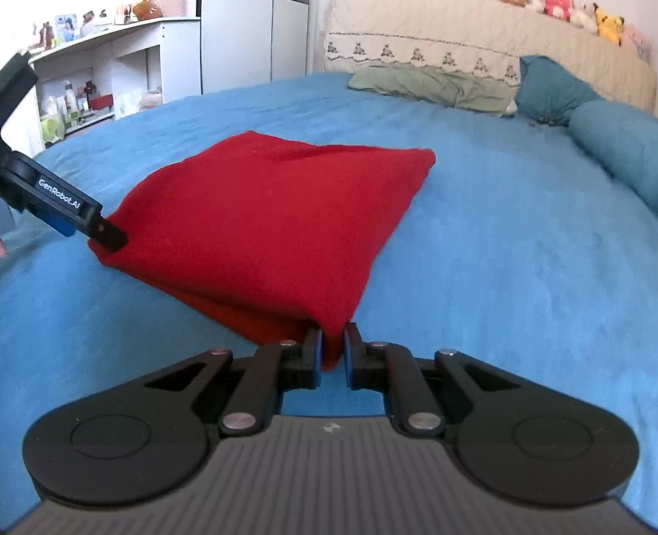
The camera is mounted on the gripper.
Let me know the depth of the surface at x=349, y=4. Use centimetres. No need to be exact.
Approximately 125 centimetres.
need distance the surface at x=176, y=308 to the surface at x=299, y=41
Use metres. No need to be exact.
~1.85 metres
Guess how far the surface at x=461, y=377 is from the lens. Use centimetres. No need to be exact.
7 centimetres from the camera.
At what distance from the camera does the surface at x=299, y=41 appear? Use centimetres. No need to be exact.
146 centimetres from the camera.
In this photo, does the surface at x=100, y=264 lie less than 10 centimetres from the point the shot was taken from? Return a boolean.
false
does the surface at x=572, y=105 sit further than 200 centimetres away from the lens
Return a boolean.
false
